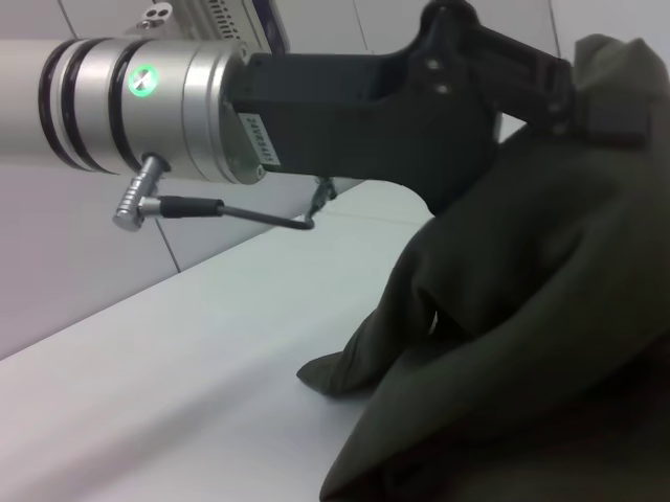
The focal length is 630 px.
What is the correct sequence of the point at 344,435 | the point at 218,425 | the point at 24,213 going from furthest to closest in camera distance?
the point at 24,213, the point at 218,425, the point at 344,435

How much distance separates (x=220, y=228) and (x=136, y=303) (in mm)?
153

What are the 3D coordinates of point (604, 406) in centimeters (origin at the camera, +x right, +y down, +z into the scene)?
(14.2, 8.3, 34.4)

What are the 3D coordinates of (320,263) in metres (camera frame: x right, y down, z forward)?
(-0.022, 0.011, 0.695)

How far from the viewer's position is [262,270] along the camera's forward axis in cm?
73.4

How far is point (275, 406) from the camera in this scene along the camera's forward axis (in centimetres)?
45.3

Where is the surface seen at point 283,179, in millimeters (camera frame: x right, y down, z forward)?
(-81, -104, 890)

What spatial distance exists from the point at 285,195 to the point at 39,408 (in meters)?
0.437

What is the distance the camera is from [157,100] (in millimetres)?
308

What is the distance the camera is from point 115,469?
0.445 metres

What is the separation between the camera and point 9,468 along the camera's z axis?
49.3 centimetres

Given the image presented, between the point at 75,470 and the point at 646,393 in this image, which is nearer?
the point at 646,393

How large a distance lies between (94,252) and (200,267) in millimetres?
128

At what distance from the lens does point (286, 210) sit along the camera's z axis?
0.903 meters

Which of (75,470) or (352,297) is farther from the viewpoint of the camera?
(352,297)

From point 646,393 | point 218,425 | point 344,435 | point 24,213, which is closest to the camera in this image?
point 646,393

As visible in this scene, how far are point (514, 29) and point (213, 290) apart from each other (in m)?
0.710

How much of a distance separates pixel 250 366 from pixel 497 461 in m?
0.246

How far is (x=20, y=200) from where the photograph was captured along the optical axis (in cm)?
71.3

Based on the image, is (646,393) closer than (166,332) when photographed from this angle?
Yes

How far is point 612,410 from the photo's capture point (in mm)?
339

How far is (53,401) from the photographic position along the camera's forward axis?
1.905 ft

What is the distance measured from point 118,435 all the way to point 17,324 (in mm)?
317
